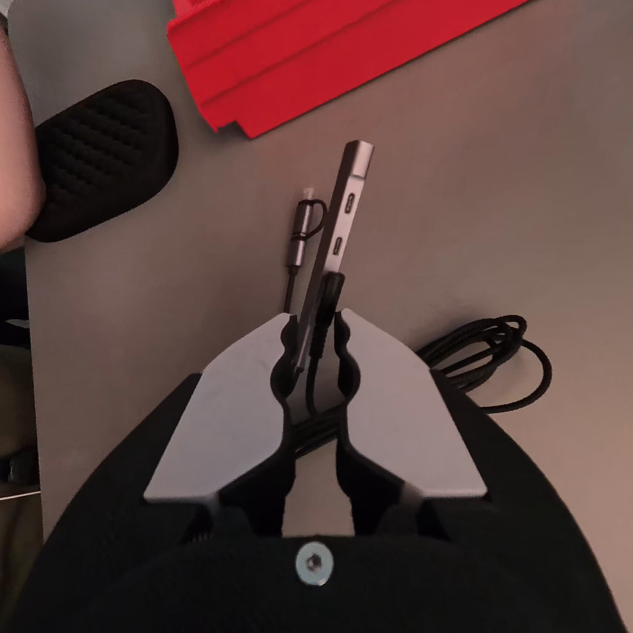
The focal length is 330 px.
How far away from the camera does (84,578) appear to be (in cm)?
5.0

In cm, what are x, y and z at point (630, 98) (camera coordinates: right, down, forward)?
(20.2, -13.9, 21.7)

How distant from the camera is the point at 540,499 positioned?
60 millimetres

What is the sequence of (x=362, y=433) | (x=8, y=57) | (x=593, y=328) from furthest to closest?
(x=8, y=57) > (x=593, y=328) > (x=362, y=433)

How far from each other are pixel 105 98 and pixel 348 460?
405 mm

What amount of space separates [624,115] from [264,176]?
24.9 cm

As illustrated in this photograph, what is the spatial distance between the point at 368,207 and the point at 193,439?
216mm

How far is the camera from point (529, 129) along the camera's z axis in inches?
9.05

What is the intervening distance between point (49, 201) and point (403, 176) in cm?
32.2

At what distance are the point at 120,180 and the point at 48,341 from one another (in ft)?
0.53

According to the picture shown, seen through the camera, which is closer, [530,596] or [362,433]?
[530,596]

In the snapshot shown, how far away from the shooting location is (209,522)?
0.06m

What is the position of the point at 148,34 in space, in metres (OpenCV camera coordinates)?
(-0.172, -0.288, 0.357)

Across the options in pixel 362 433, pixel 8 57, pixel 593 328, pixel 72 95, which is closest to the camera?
pixel 362 433

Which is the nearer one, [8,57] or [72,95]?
[8,57]

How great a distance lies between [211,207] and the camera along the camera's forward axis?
0.945 ft

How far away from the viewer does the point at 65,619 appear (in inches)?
1.77

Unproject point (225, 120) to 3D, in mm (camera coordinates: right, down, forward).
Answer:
(-70, -149, 262)

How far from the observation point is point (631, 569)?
0.529 feet

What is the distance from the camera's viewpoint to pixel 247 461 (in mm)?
68

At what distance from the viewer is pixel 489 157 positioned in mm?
233

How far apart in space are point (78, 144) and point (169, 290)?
178mm

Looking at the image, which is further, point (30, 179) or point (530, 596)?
point (30, 179)
